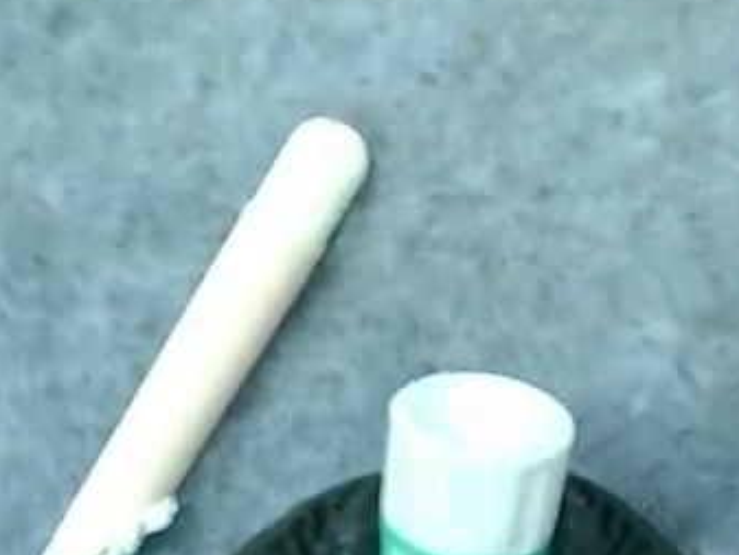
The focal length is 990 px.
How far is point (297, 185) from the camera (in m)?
0.135
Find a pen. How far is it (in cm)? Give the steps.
Location: (200, 417)
Edges: (101, 450), (173, 492)
Apparent size = √((173 − 101)² + (492 − 450)²) = 83 px
True size ≈ 1.2 cm
Depth = focal length × true size ÷ apparent size = 990 × 1.2 ÷ 83 = 14.3 cm
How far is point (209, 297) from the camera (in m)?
0.139
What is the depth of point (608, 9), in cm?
13.0
